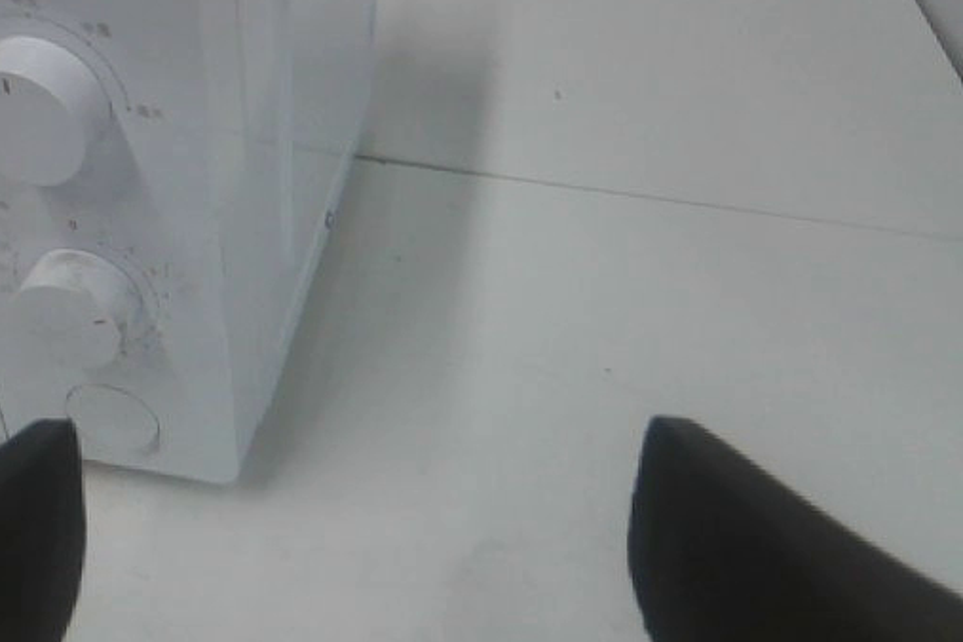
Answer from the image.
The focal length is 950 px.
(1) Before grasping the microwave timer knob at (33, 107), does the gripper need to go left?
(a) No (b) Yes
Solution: b
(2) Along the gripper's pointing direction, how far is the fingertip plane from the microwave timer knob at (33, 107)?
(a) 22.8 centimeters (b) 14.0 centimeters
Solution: b
